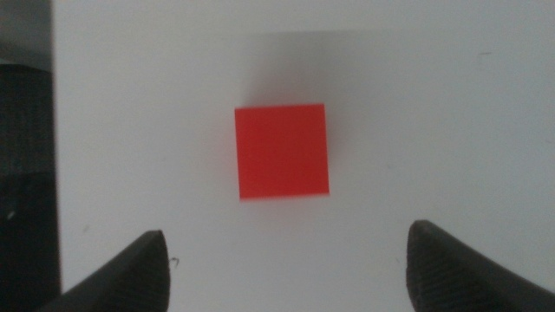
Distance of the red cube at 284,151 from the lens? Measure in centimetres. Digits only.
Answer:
20.7
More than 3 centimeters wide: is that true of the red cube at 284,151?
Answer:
yes
